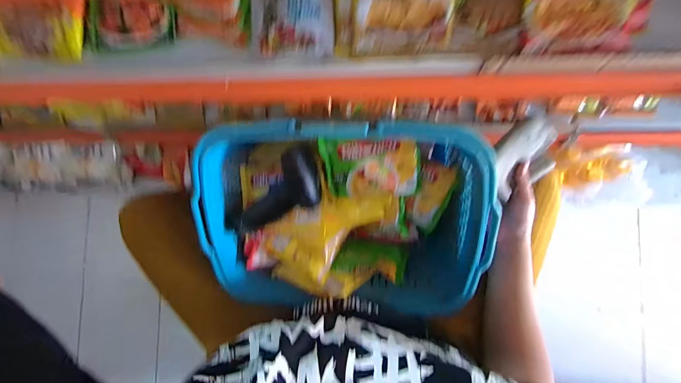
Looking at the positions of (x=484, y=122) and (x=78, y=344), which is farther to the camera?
(x=78, y=344)

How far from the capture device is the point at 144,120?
67.0 centimetres

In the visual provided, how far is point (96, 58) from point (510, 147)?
54.6cm

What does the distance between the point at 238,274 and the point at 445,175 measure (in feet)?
1.183

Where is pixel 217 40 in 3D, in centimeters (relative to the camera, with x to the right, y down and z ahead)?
(-13.8, -16.9, 36.9)

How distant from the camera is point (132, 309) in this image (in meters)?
1.225

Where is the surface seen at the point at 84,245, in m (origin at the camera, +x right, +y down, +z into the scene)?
(-0.945, 0.198, 1.215)

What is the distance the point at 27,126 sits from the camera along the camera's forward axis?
69.6cm

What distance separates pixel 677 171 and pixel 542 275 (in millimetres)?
484

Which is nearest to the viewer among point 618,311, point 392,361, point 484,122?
point 392,361

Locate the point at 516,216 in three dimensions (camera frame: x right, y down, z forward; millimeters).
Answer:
(256, 37, 479)

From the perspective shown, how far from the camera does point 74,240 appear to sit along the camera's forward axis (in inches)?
47.42

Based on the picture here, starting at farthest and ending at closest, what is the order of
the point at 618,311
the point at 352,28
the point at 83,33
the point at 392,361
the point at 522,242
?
the point at 618,311 → the point at 522,242 → the point at 83,33 → the point at 352,28 → the point at 392,361

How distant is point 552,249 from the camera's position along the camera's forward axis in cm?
112.5

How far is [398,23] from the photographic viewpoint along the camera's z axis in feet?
1.099

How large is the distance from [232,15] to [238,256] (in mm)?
357

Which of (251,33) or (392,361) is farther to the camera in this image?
(251,33)

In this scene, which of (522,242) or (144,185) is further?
(144,185)

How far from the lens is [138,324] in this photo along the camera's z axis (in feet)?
4.031

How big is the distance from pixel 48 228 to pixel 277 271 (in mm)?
1118

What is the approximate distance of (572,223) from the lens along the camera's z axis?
107.9 centimetres

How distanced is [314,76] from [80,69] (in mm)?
288

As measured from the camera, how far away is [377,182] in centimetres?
47.9
